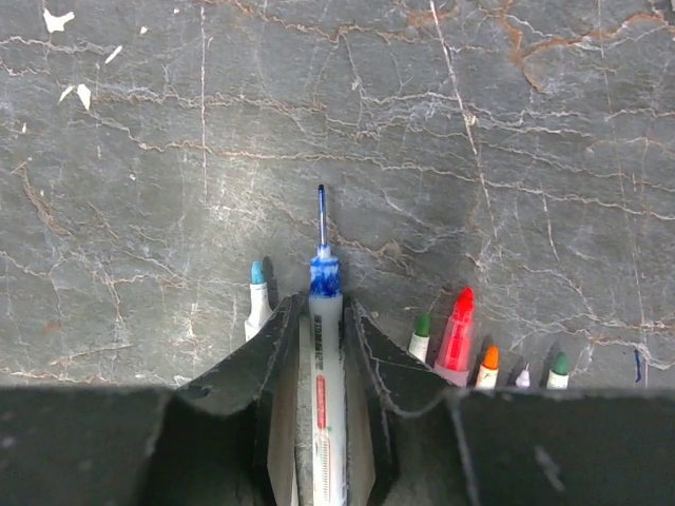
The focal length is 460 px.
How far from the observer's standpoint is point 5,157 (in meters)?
0.159

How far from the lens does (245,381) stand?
0.080 metres

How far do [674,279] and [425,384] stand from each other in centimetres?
10.7

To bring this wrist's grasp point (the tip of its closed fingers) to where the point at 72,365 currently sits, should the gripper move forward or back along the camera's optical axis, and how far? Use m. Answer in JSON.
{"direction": "forward", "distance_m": 0.021}

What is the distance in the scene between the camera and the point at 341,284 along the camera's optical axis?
0.152m

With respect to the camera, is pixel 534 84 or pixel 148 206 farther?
pixel 148 206

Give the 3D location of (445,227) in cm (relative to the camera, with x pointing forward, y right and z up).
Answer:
(14.5, 3.4, 0.8)

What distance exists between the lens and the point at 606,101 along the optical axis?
0.436ft

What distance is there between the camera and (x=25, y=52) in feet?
0.497

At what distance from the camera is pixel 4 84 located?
0.154 meters

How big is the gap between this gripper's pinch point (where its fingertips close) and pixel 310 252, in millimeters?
18

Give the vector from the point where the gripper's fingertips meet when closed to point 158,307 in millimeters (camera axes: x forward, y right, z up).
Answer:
(13, -59, -2)

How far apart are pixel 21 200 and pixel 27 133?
0.080 feet

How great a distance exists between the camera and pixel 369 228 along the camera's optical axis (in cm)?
14.8

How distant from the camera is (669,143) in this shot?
0.133m

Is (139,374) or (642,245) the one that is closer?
(642,245)

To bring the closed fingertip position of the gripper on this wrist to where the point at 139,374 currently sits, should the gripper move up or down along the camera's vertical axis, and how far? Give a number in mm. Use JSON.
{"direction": "down", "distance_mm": 28}

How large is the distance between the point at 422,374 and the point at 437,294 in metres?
0.067

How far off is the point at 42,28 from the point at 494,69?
0.147 metres

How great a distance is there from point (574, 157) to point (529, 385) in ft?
0.234

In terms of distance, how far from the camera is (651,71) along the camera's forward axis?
0.427ft

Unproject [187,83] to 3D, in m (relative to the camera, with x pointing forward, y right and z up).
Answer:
(0.147, -0.049, 0.055)

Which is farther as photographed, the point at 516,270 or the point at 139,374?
the point at 139,374

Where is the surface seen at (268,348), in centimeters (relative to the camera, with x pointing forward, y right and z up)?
(9.8, -1.5, -2.1)

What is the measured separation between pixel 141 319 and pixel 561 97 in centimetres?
15.6
